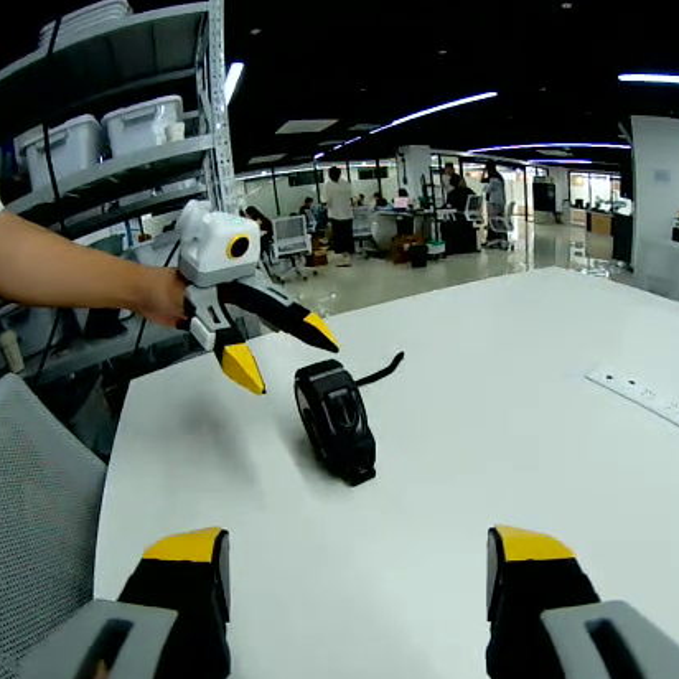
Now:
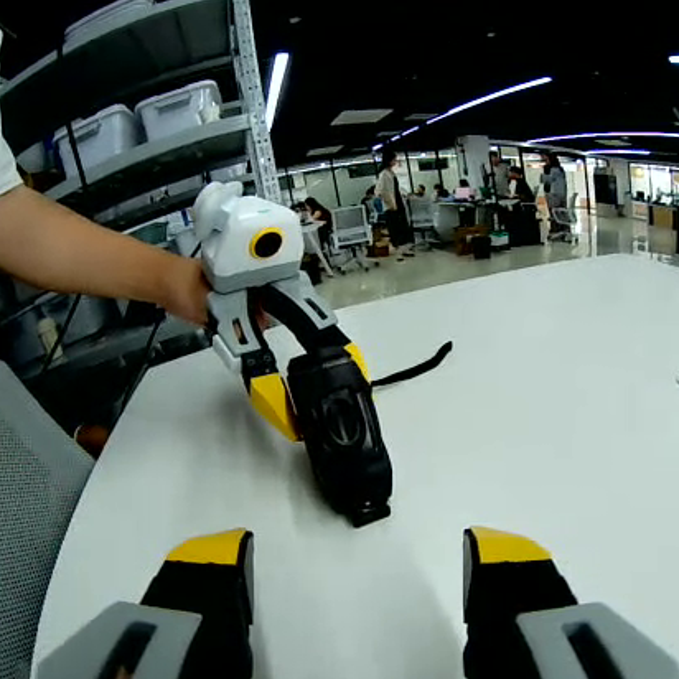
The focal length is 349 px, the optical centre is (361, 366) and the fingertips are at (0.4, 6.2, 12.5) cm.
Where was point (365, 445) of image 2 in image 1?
[358, 428]
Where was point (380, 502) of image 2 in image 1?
[368, 466]
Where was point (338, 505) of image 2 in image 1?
[337, 470]
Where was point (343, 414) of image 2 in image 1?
[346, 404]
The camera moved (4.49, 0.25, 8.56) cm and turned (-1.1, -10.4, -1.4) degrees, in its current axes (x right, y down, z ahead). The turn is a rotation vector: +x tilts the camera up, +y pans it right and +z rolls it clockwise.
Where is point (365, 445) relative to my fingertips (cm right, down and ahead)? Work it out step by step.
Same point in image 1: (358, 428)
Lens distortion: small
Without the rotation = (358, 428) rotated by (1.1, 10.4, 1.4) degrees = (420, 423)
Parallax in x = 420 − 365 = 55 px
Pixels from centre = 420 − 361 = 59 px
Depth = (focal length × move right − pixels from centre × move ahead) ÷ parallax = (349 × 4.49 − 59 × 8.56) ÷ 55 = (1567.01 − 505.04) ÷ 55 = 1061.97 ÷ 55 = 19.3 cm
Right of the camera = (x − centre x) × depth ÷ focal length = (365 − 361) × 19.3 ÷ 349 = 0.2 cm
Down from the camera = (y − centre y) × depth ÷ focal length = (445 − 366) × 19.3 ÷ 349 = 4.4 cm
Offset = (right, down, depth) − fingertips = (0.2, 4.4, 19.3) − (0.4, 6.2, 12.5) = (-0.2, -1.8, 6.8) cm
Between the fingers? no
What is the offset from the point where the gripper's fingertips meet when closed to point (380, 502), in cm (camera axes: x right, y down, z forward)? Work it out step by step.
Same point in image 1: (368, 466)
Lens distortion: small
Without the rotation = (368, 466) rotated by (1.1, 10.4, 1.4) degrees = (430, 462)
Parallax in x = 430 − 380 = 50 px
Pixels from centre = 430 − 361 = 69 px
Depth = (focal length × move right − pixels from centre × move ahead) ÷ parallax = (349 × 4.49 − 69 × 8.56) ÷ 50 = (1567.01 − 590.64) ÷ 50 = 976.37 ÷ 50 = 19.5 cm
Right of the camera ≈ 1.2 cm
Down from the camera ≈ 8.0 cm
Offset = (right, down, depth) − fingertips = (1.2, 8.0, 19.5) − (0.4, 6.2, 12.5) = (0.8, 1.8, 7.0) cm
Between the fingers? no
